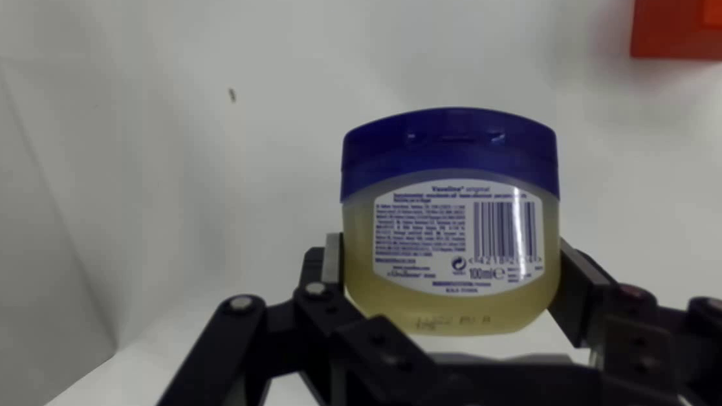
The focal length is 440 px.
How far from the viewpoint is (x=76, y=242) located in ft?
0.808

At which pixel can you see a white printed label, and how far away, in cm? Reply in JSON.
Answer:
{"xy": [421, 235], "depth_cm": 13.1}

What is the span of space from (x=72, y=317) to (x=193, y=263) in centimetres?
6.5

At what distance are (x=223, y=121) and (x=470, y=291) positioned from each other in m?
0.164

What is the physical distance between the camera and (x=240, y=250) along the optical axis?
243mm

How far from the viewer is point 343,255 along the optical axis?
148 millimetres

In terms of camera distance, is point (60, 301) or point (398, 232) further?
point (60, 301)

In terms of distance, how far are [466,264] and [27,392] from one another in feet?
0.643

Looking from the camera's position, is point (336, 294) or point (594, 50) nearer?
point (336, 294)

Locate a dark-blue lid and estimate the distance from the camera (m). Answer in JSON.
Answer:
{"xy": [450, 148], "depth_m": 0.131}

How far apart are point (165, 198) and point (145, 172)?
0.018m

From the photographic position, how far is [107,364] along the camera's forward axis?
25.5 cm

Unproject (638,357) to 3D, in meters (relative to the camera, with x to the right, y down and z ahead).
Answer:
(0.055, 0.031, 0.088)

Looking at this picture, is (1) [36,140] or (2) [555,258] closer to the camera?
(2) [555,258]

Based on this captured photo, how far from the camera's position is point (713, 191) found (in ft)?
0.746

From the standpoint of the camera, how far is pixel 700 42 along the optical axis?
19.0cm

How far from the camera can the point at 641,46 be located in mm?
212

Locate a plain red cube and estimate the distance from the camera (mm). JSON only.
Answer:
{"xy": [709, 15], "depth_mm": 171}

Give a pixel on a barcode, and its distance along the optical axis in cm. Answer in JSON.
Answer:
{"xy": [505, 229], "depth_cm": 13.0}

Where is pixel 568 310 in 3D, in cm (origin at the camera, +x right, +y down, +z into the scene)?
(6.6, 3.4, 14.1)

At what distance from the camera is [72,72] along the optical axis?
23.5 centimetres
